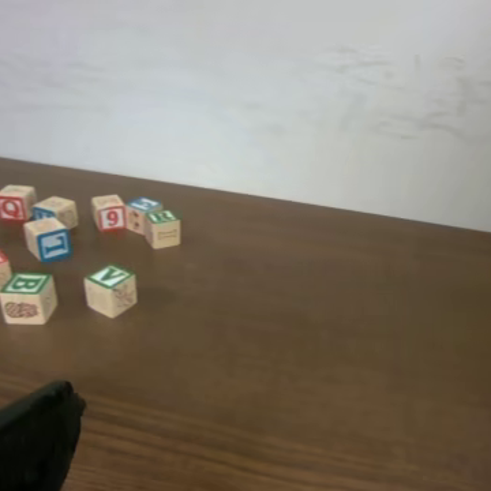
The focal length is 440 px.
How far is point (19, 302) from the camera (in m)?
0.346
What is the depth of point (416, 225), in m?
0.616
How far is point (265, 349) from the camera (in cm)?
36.3
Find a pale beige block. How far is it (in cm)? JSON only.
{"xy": [111, 284], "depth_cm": 36.5}
